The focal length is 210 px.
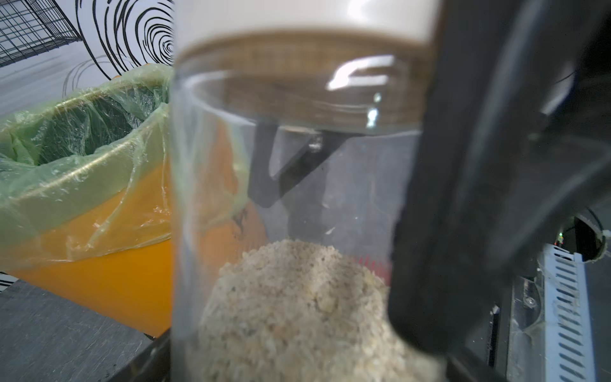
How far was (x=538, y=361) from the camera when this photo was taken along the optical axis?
23.4 centimetres

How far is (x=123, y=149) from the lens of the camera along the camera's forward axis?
15.4 cm

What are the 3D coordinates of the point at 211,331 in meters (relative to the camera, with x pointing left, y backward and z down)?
(0.029, -0.068, 0.041)

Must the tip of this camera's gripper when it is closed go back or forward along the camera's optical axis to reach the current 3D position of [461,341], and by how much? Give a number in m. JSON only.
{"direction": "back", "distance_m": 0.030}

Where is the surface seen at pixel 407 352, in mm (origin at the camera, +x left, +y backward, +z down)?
(-30, -62, 43)

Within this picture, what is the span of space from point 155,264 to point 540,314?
44.2 cm

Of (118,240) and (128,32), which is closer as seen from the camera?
(118,240)

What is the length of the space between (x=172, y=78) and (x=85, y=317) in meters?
0.407

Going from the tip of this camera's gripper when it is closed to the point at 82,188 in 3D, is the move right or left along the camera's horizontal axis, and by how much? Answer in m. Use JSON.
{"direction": "left", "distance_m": 0.146}

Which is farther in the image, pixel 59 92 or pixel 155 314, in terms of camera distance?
pixel 59 92

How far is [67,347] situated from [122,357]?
0.107 meters

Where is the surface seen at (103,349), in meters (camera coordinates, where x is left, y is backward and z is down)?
(0.302, -0.322, 0.221)

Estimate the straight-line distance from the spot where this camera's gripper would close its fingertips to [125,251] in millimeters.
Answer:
172

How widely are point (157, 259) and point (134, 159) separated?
0.098 m

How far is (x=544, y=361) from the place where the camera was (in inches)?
9.18

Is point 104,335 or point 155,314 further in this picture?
point 104,335

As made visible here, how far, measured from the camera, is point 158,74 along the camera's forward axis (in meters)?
0.260

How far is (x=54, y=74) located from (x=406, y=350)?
0.710 metres

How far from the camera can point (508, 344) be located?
248 millimetres

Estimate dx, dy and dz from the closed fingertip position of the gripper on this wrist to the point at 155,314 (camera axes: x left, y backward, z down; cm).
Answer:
(17.2, -15.3, 8.1)

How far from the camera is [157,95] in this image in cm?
27.1

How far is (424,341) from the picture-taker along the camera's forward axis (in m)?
0.064

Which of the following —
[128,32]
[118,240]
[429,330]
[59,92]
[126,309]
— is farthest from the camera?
[128,32]

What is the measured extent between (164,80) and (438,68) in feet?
1.016

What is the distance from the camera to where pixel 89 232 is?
15.3 centimetres

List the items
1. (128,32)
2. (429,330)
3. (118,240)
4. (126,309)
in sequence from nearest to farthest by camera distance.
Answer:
1. (429,330)
2. (118,240)
3. (126,309)
4. (128,32)

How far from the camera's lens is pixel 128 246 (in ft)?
0.573
